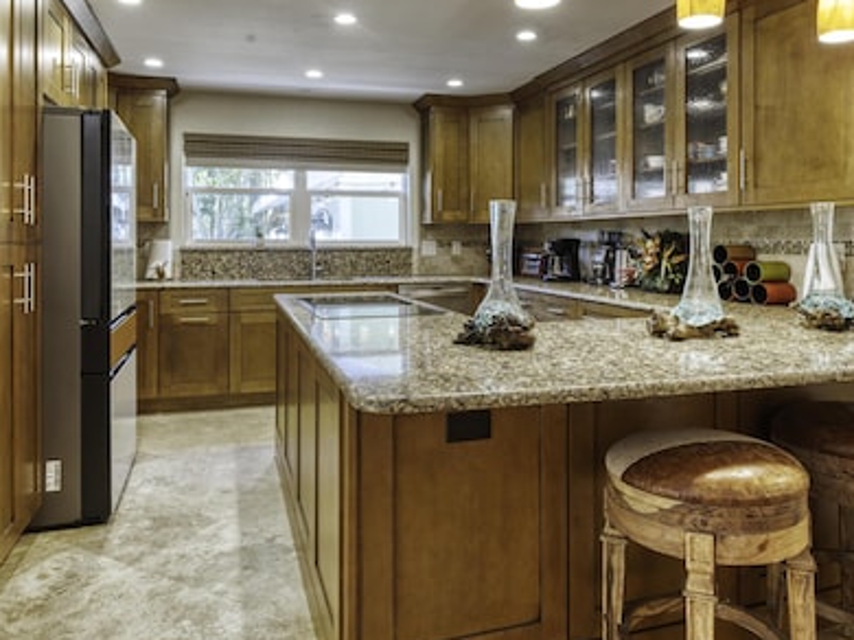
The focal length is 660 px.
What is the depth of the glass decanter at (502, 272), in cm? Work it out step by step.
Endpoints: (498, 199), (503, 320)
Actual size ≈ 34.5 cm
Size in the image = sqrt((503 - 498)^2 + (320 - 199)^2) = 121 px
Distance = focal length * actual size / size in the image = 660 * 34.5 / 121 = 188.2 cm
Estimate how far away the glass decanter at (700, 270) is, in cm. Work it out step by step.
Endpoints: (688, 208), (702, 327)
Actual size ≈ 37.3 cm
Size in the image = sqrt((702 - 688)^2 + (327 - 208)^2) = 120 px
Distance = focal length * actual size / size in the image = 660 * 37.3 / 120 = 205.1 cm
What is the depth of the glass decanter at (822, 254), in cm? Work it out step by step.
Endpoints: (817, 202), (839, 320)
Actual size ≈ 40.8 cm
Size in the image = sqrt((839 - 817)^2 + (320 - 202)^2) = 120 px
Distance = focal length * actual size / size in the image = 660 * 40.8 / 120 = 224.4 cm
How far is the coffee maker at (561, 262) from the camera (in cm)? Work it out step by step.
Endpoints: (563, 237), (563, 281)
Actual size ≈ 33.2 cm
Size in the image = 281 - 237 = 44 px
Distance = focal length * actual size / size in the image = 660 * 33.2 / 44 = 498.0 cm
